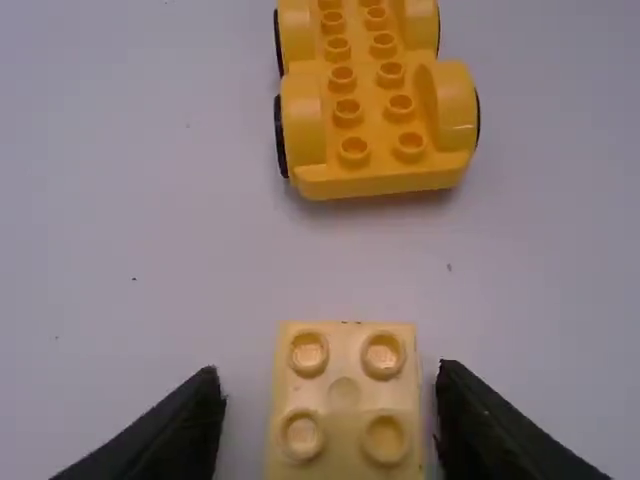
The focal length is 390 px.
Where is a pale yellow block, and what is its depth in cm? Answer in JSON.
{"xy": [343, 430], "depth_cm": 8.0}
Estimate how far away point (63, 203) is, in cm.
13.5
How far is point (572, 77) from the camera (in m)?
0.16
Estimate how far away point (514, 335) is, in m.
0.11
